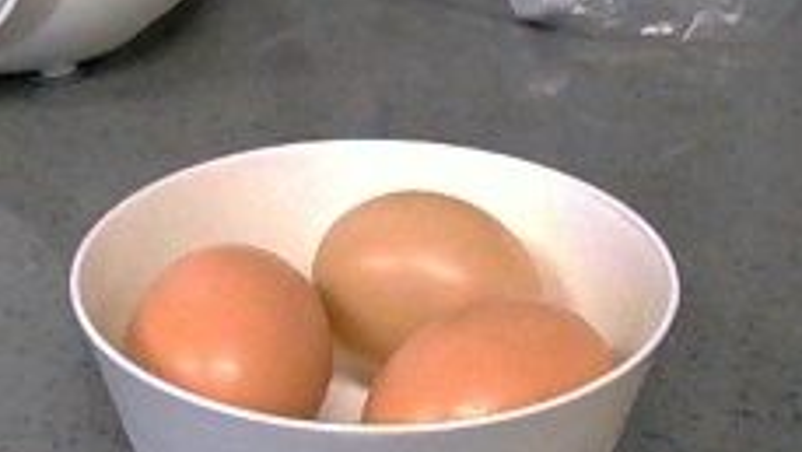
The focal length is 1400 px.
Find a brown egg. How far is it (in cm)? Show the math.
Location: (229, 324)
Opposite edges: (146, 294), (332, 356)
Apparent size = √((332 − 146)² + (356 − 294)²) = 196 px
Actual size ≈ 3.9 cm
Depth = focal length × actual size / apparent size = 1400 × 3.9 / 196 = 27.9 cm
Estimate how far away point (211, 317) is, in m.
0.270
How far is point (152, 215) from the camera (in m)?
0.301
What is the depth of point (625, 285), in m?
0.289
